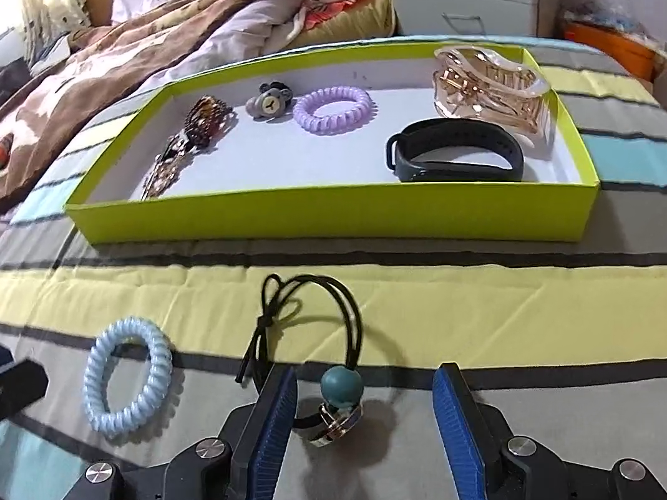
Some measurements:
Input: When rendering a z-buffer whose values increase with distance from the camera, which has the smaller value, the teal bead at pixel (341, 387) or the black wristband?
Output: the teal bead
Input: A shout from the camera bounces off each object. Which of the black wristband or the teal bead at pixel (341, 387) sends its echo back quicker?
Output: the teal bead
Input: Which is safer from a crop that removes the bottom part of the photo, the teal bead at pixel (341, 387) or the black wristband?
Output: the black wristband
